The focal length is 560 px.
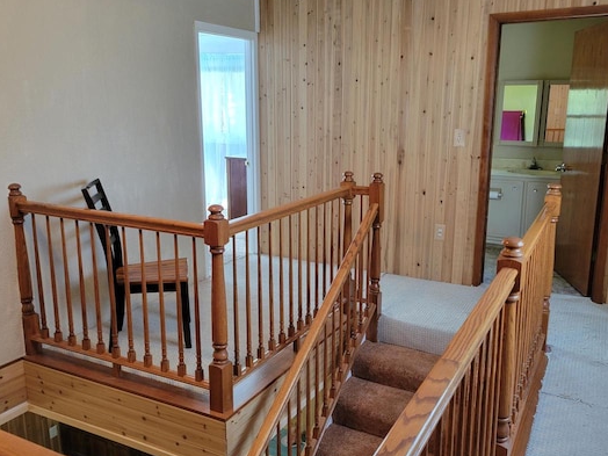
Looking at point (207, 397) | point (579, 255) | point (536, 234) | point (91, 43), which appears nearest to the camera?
point (536, 234)

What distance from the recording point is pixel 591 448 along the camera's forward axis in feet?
7.62

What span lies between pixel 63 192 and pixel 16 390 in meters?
1.15

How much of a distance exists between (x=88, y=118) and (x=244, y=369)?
185 cm

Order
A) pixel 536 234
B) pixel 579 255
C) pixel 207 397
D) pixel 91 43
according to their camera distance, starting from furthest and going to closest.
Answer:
pixel 579 255 → pixel 91 43 → pixel 207 397 → pixel 536 234

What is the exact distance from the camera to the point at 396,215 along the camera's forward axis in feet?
14.9

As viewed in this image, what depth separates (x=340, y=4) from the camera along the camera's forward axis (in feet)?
14.7

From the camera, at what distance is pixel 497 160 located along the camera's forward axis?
589 centimetres

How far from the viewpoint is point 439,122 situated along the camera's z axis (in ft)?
13.9

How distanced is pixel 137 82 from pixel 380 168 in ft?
6.36

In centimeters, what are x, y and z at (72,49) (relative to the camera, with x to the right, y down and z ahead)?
(-137, -106, 340)

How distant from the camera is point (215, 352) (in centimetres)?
253

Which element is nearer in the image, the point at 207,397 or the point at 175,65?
the point at 207,397

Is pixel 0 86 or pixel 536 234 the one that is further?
pixel 0 86

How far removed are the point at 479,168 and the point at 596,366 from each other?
1.64 meters

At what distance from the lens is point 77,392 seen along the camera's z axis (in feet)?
10.1

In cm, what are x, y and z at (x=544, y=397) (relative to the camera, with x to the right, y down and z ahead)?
(118, 83, 273)

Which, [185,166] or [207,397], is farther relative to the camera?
[185,166]

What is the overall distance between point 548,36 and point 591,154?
1934mm

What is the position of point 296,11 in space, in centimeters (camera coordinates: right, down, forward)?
(-6, -180, 470)

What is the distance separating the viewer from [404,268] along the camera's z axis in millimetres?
4596

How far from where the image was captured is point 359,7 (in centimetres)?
441

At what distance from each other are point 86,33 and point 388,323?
259 centimetres
